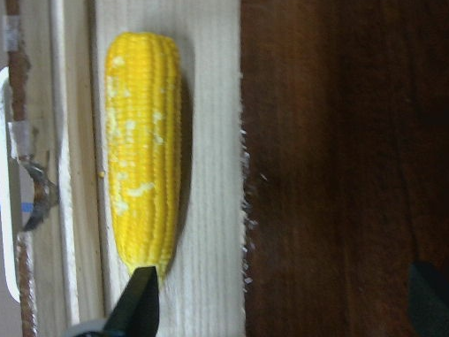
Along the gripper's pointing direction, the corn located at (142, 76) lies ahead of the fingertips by 11.0 cm.
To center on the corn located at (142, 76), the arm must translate left.
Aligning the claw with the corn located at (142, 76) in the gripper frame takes 8.1 cm to the left and 7.7 cm up.
